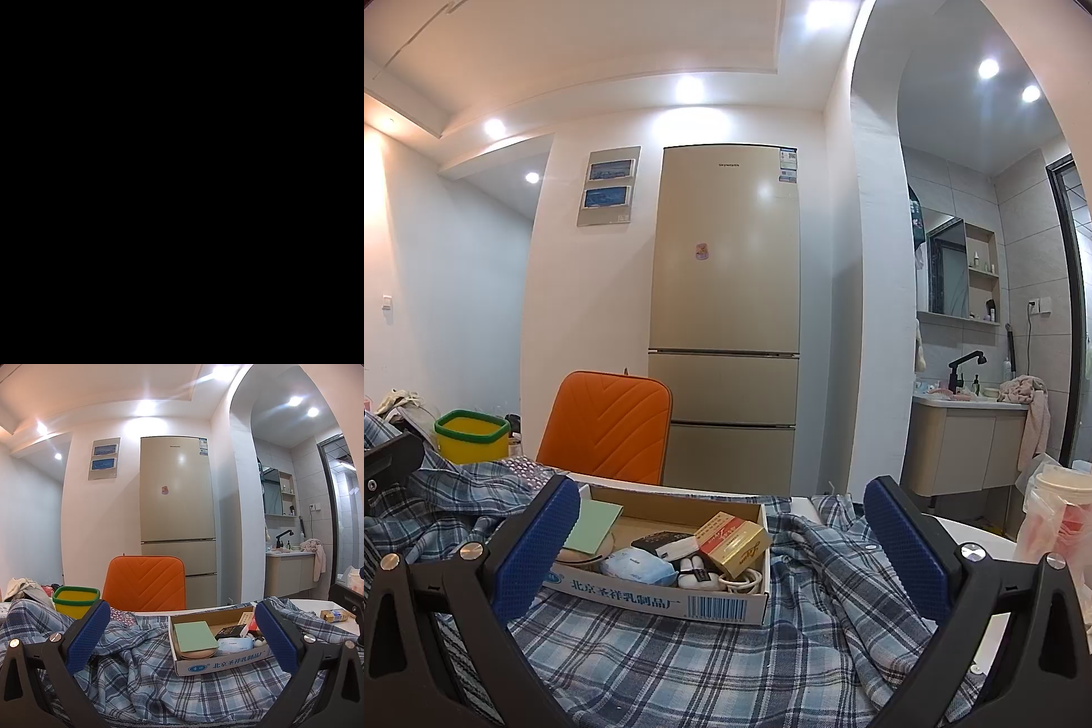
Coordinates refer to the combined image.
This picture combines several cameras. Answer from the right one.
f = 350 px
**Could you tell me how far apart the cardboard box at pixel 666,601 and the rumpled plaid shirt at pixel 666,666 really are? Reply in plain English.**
Straight-line distance, the cardboard box at pixel 666,601 to the rumpled plaid shirt at pixel 666,666: 0.062 m.

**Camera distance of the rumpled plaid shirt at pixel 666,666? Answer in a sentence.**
The distance between the camera and the rumpled plaid shirt at pixel 666,666 comes out to 0.179 m.

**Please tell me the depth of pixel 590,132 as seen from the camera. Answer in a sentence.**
Pixel 590,132 is at a depth of 1.672 m.

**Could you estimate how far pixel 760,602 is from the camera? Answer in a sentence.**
In this image, the depth of pixel 760,602 is roughly 0.230 m.

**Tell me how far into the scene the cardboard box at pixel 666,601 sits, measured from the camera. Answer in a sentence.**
The estimated depth of the cardboard box at pixel 666,601 from the camera is 0.235 m.

